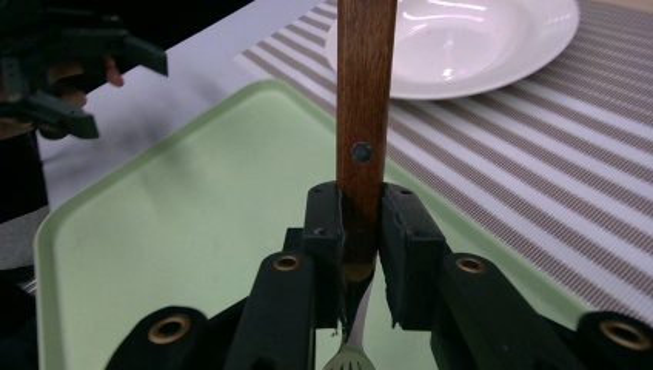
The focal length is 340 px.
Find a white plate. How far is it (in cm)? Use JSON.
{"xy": [472, 43], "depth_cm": 31.7}
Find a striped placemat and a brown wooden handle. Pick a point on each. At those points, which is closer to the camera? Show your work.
Striped placemat: pixel (532, 150), depth: about 23.9 cm
Brown wooden handle: pixel (365, 16), depth: about 7.5 cm
Comparison: 7.5 < 23.9
Closer to the camera: brown wooden handle
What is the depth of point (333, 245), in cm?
7.0
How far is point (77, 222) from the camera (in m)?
0.310
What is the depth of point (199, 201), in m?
0.289
